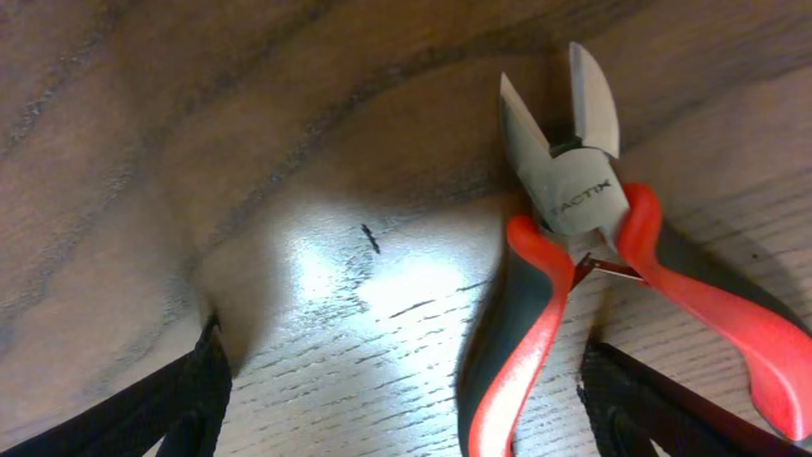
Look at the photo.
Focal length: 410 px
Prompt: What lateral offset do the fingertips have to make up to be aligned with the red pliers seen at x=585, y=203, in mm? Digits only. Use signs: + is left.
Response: -30

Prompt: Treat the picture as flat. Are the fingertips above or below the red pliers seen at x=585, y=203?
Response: below

